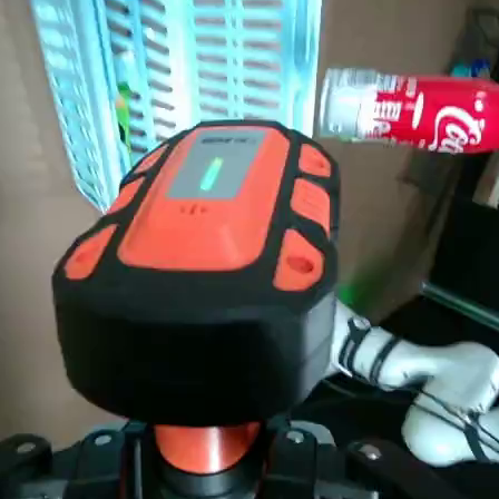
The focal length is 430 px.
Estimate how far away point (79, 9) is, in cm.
26.8
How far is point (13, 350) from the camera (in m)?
0.519
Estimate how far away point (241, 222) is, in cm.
9.6
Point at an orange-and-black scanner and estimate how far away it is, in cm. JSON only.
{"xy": [194, 296], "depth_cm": 8.0}
